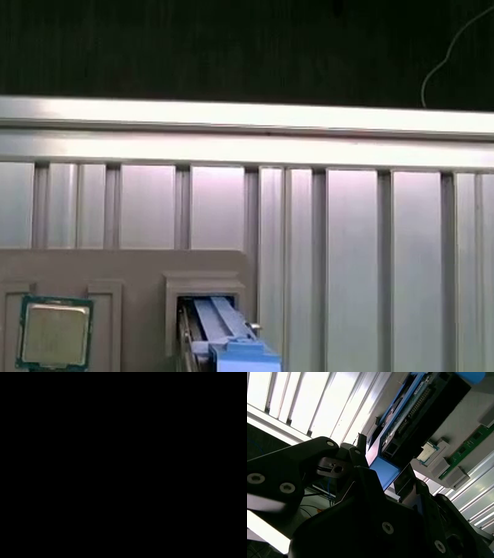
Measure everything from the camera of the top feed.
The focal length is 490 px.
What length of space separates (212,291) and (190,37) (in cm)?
95.7

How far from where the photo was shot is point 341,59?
1149 mm

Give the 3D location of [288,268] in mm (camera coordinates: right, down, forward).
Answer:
(24, 47, 281)

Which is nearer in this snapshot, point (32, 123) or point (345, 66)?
point (32, 123)

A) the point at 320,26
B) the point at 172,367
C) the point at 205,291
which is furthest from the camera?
the point at 320,26

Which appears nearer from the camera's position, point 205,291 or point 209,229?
point 205,291

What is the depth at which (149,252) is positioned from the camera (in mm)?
262

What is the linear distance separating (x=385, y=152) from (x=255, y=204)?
0.084 m

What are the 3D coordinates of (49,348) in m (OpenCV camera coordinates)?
(-0.101, 0.083, 0.239)

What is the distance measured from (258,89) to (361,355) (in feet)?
2.924

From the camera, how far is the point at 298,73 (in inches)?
44.52

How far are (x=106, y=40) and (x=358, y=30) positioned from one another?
0.584 m

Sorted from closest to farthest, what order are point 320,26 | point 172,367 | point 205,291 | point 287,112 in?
point 205,291
point 172,367
point 287,112
point 320,26

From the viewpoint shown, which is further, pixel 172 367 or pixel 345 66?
pixel 345 66

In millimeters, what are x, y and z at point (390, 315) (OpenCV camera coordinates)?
(84, 75, 289)

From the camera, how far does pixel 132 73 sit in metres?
1.078

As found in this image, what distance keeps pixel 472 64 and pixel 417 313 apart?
3.538 ft

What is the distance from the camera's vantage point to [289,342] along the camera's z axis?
0.278m

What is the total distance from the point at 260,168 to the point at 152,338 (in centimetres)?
11.2

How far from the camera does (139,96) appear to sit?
107.7cm

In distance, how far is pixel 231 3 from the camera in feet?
3.679

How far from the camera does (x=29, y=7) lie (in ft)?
3.468

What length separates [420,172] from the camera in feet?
0.976
